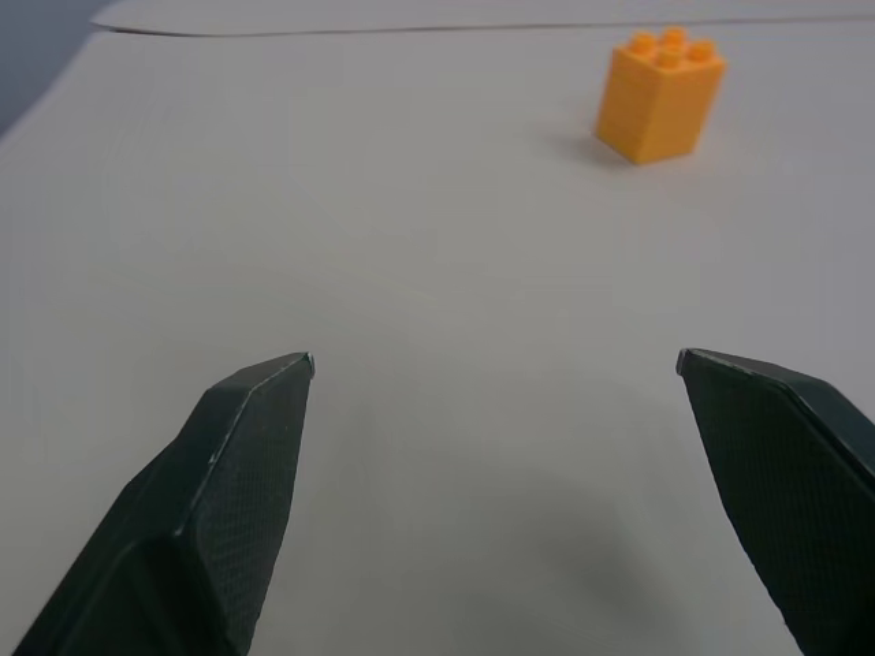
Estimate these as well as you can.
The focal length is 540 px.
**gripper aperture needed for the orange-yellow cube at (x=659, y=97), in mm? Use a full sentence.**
The width of the orange-yellow cube at (x=659, y=97) is 40 mm.

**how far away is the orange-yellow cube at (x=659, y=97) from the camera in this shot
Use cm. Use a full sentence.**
Relative to the camera, the orange-yellow cube at (x=659, y=97) sits at a depth of 18.9 cm.

